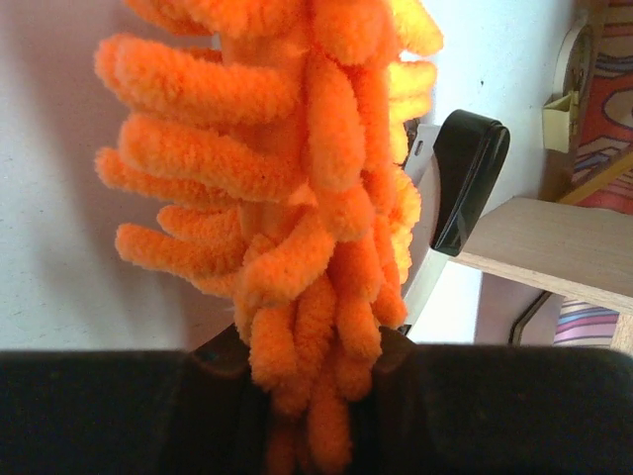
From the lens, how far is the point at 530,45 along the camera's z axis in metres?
0.318

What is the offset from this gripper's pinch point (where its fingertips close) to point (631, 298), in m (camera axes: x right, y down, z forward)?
(0.176, 0.016, 0.063)

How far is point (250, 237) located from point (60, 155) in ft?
0.226

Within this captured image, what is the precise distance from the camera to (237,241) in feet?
0.270

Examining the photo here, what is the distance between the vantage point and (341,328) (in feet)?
0.244

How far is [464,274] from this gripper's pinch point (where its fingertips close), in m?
0.227

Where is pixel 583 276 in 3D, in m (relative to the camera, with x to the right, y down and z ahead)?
(0.163, 0.024, 0.236)

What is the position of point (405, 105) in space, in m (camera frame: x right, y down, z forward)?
(0.021, -0.032, 0.094)

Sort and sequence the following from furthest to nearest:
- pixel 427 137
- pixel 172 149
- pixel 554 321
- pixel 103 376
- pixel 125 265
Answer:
pixel 554 321
pixel 427 137
pixel 125 265
pixel 172 149
pixel 103 376

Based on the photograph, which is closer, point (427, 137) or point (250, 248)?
point (250, 248)

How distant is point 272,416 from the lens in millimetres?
74

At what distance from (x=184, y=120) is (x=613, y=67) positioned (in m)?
0.623

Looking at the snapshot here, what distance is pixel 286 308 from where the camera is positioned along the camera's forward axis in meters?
0.074

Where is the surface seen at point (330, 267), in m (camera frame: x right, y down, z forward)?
(0.003, 0.006, 0.076)

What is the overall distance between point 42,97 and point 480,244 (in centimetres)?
26.8

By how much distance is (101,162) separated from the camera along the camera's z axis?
0.077 meters

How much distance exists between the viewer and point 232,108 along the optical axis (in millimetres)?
63

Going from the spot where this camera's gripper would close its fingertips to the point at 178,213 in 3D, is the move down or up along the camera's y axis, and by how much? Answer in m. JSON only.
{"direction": "up", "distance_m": 0.023}

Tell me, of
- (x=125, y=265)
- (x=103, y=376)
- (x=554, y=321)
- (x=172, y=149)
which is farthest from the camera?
(x=554, y=321)

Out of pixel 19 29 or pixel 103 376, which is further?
pixel 19 29

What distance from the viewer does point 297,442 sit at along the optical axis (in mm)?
72

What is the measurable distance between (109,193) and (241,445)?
0.089 metres

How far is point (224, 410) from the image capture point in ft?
0.176

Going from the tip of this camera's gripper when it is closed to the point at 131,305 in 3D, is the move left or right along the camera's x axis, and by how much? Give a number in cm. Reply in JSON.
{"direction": "left", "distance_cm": 6.2}

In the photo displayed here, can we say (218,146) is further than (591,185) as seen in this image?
No

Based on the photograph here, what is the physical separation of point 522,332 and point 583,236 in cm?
23.4
